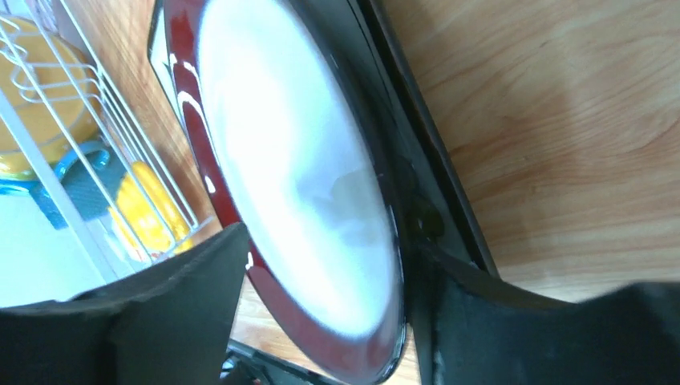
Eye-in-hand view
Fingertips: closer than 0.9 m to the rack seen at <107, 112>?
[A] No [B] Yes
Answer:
B
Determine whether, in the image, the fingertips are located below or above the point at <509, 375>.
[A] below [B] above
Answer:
B
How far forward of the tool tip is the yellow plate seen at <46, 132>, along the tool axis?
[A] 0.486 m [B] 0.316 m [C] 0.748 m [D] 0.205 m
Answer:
D
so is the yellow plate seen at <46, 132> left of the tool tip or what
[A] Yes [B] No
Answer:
A
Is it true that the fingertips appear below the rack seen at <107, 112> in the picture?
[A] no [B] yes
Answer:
B
